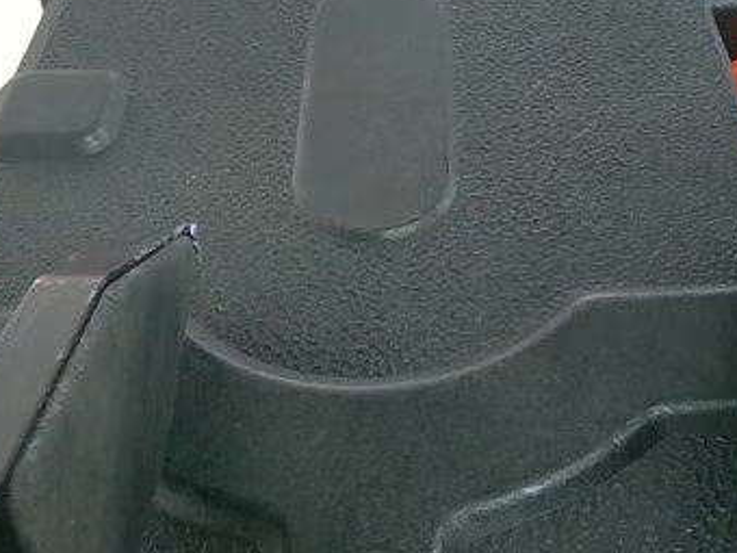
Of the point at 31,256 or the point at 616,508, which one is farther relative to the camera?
the point at 31,256

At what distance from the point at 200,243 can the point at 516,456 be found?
51mm

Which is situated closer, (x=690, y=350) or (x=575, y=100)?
(x=690, y=350)

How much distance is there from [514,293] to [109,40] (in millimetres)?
83

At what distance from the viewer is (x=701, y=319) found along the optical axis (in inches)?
3.86

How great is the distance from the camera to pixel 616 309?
0.100 metres

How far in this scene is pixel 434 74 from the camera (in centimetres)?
12.8

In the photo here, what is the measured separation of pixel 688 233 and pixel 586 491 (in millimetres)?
37

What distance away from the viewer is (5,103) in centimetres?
13.2

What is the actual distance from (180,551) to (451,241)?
0.159ft

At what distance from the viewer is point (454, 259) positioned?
109 millimetres

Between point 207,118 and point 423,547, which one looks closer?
point 423,547

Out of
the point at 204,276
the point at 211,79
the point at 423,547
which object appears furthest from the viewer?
the point at 211,79

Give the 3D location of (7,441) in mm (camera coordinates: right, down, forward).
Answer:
(-26, 12, 63)

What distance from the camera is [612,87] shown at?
0.404 feet

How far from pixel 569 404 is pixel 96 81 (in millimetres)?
88

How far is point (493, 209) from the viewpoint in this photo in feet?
0.369

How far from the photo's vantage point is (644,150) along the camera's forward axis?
11.6cm

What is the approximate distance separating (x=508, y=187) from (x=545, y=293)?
1.8 cm

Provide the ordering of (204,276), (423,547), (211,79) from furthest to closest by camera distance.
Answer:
(211,79) → (204,276) → (423,547)

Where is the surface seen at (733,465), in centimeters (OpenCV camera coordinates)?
(4.0, 2.1, 9.2)

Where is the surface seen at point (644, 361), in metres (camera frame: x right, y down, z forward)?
(0.032, 0.010, 0.097)

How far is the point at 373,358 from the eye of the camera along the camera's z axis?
0.335ft
